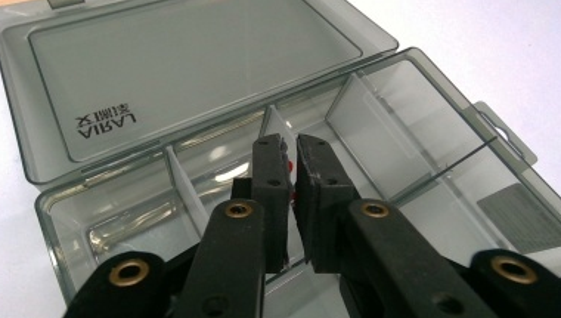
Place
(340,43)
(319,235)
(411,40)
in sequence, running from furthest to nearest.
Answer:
(411,40) > (340,43) > (319,235)

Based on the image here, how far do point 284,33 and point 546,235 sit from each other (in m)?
0.18

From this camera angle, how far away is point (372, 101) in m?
0.16

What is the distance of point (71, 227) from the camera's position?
0.405ft

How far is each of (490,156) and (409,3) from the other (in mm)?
164

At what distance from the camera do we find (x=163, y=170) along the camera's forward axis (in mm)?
143

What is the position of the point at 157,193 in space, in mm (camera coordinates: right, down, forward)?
(-60, 17, 153)

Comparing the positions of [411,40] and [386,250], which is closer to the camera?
[386,250]

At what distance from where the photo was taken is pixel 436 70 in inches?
7.06

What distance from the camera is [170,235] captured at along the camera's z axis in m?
0.15

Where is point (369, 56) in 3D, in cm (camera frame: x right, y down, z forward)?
(4.9, -5.6, 17.9)

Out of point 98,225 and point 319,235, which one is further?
point 98,225

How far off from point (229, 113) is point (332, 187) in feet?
0.25

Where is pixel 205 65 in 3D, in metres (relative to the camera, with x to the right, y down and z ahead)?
(-0.044, -0.055, 0.188)

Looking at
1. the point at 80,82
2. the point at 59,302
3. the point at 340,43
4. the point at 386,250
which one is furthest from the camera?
the point at 340,43

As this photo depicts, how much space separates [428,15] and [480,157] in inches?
6.04

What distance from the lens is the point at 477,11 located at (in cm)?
28.7

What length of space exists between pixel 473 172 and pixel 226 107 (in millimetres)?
139

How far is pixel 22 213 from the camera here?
13.9 centimetres

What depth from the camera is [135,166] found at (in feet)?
0.41

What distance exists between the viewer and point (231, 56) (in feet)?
0.64

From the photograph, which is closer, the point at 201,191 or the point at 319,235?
the point at 319,235

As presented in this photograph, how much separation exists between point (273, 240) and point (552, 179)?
0.722 ft
